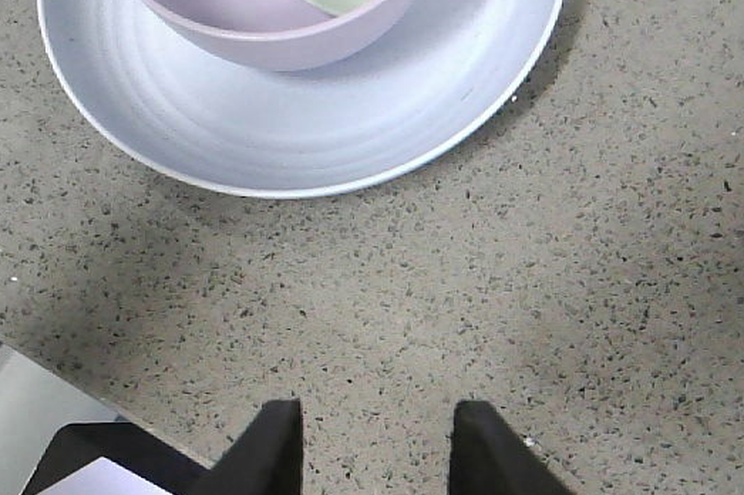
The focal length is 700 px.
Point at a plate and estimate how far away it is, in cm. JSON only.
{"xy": [218, 124], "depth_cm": 29.4}
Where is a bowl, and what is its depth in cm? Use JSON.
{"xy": [234, 6], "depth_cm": 31.0}
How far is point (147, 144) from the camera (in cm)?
27.7
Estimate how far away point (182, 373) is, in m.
0.27
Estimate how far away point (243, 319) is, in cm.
27.5
